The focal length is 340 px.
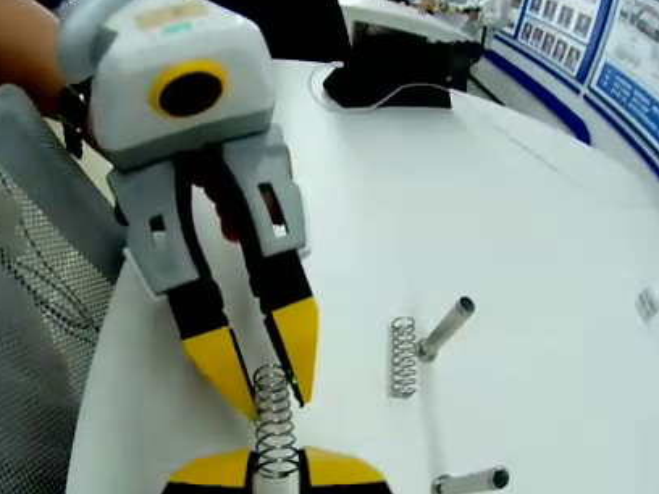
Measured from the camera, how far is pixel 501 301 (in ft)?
0.867

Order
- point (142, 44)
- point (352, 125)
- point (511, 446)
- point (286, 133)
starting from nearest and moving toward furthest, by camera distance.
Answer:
point (142, 44), point (511, 446), point (286, 133), point (352, 125)

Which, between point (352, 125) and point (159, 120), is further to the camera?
point (352, 125)

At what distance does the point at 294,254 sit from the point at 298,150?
9.16 inches

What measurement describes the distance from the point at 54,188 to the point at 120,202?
107 millimetres

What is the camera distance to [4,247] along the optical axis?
0.176m

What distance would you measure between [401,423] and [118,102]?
214mm

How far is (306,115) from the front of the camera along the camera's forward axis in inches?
16.49

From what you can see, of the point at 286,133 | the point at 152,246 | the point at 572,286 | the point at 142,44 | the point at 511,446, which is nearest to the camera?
the point at 142,44

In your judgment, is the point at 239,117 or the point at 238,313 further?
the point at 238,313

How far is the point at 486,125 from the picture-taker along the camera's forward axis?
0.536 meters

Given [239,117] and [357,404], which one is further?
[357,404]

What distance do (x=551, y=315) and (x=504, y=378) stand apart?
0.326ft

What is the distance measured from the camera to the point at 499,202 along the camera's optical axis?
36.7cm

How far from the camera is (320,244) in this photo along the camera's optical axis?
267 mm

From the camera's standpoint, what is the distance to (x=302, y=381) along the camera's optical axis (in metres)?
0.139

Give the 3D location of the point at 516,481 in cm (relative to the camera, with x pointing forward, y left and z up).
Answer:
(16.3, -13.4, -14.8)

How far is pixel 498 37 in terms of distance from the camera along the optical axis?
2.969 metres

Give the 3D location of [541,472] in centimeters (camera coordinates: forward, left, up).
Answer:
(16.8, -16.1, -14.9)

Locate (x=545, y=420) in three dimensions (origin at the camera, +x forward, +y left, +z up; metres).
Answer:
(0.196, -0.170, -0.121)

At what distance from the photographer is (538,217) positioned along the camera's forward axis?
0.371 m

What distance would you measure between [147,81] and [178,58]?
0.041 ft

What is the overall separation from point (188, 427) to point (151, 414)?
2.4cm
